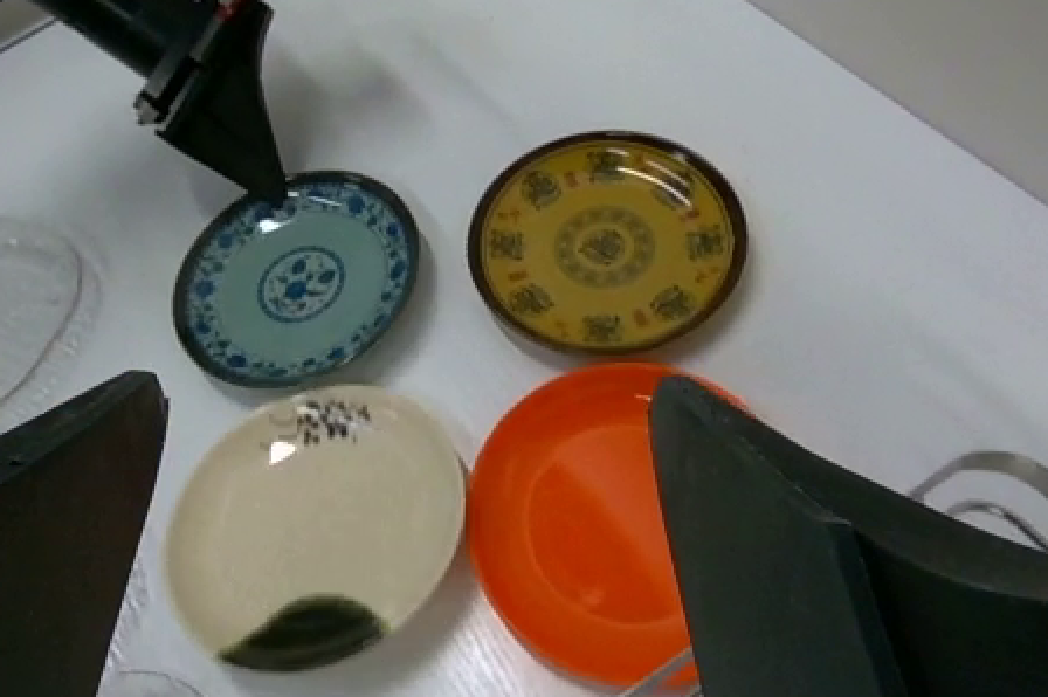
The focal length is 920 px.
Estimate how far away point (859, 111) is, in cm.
53.8
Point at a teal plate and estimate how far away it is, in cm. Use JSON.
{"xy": [298, 279], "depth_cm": 54.4}
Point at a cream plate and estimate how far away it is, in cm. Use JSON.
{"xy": [321, 525], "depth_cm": 45.9}
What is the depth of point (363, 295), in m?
0.525
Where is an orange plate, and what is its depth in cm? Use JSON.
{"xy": [607, 518], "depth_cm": 42.9}
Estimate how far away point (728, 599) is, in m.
0.110
